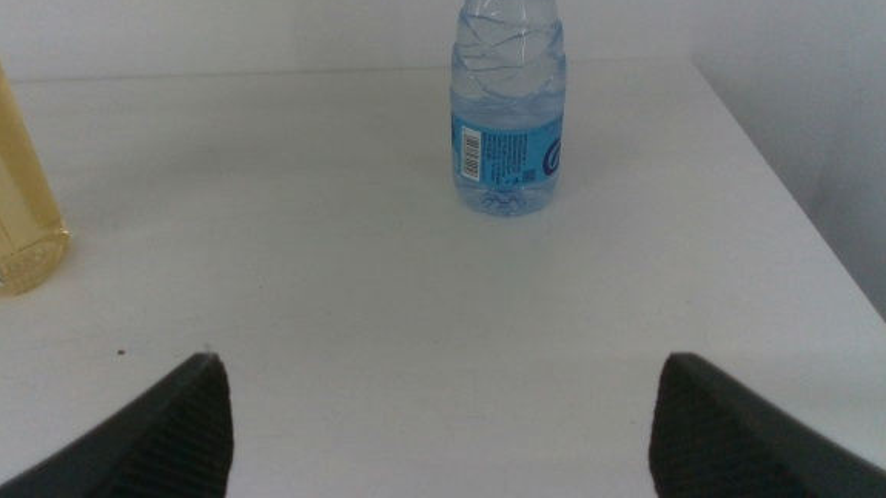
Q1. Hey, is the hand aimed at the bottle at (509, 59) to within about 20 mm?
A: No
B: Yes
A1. A: No

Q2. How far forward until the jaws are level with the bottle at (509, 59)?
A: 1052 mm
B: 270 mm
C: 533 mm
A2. B: 270 mm

